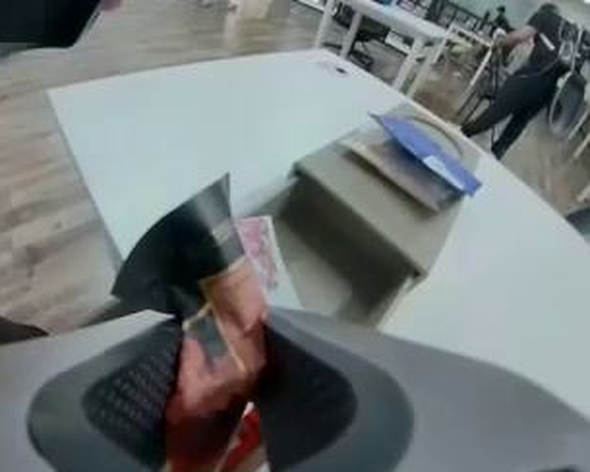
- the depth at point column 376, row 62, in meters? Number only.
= 2.977
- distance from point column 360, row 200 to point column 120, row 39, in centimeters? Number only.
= 263.8
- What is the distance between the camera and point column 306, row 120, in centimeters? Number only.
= 37.6
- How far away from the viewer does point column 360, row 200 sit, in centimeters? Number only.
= 20.2
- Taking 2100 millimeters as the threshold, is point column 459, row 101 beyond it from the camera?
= yes
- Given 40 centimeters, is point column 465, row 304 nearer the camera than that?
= yes
